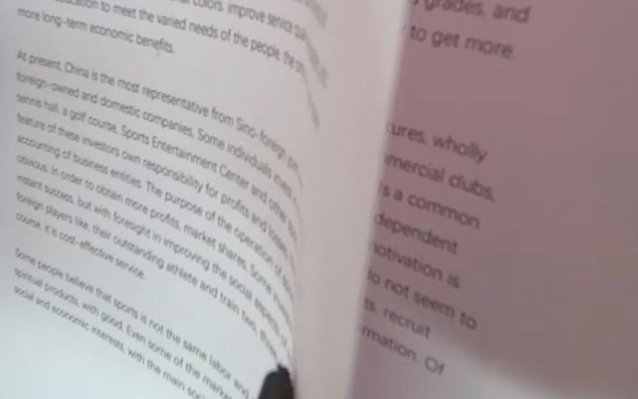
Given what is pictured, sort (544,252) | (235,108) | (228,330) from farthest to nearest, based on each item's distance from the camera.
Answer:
(228,330) > (235,108) > (544,252)

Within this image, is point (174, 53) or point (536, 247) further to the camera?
point (174, 53)

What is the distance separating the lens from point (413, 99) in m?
0.112

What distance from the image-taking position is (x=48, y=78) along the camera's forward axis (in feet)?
0.525

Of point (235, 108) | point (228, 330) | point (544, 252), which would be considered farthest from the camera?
point (228, 330)

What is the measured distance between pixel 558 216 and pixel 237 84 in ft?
0.247

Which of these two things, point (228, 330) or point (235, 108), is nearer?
point (235, 108)

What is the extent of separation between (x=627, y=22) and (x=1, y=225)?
0.198 metres

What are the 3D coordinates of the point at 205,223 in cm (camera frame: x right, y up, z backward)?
(-3.1, -0.5, -14.7)

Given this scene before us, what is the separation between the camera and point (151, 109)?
14.4cm

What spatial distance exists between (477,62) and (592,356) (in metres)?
0.056

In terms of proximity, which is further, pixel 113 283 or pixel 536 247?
pixel 113 283

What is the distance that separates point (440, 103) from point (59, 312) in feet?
0.481

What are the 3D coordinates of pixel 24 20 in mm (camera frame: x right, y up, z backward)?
(-94, 53, -159)

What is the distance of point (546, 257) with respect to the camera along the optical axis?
109 mm

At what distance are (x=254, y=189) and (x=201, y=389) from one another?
0.062 meters

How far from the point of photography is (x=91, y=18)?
146 mm

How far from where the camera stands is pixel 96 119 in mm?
155

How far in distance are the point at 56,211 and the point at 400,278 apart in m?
0.116

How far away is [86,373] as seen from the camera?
0.619ft

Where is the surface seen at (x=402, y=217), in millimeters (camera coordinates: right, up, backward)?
(18, -3, -121)

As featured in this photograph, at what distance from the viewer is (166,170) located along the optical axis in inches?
5.84

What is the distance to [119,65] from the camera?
0.145 m
